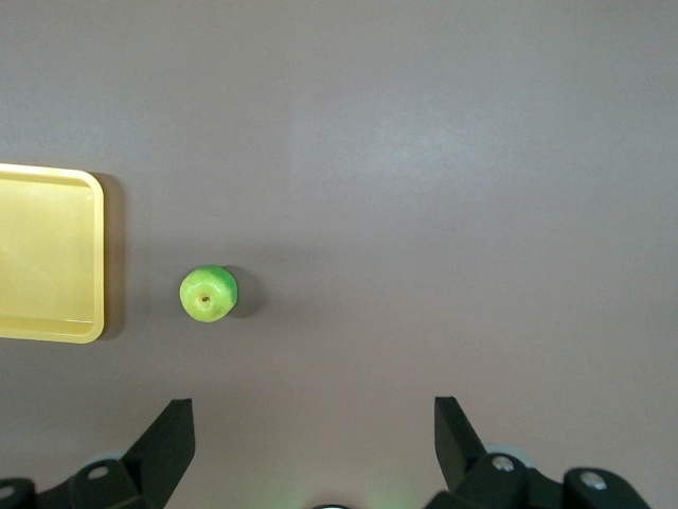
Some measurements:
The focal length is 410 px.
Which way, right or left, should the apple be shifted to be centred horizontally in the image?
1: left
2: right
2: right
Is it left or right that the tray at (50,206) needs to move in order to be horizontally centred in the image?
1: right
2: left
1: right
Image-space vertical direction of the apple relative to the tray at (50,206): up or down?
1: up
2: down
2: down
Quick check: is the apple too wide for fingers that open to 5 centimeters?
1: Yes
2: No
1: Yes
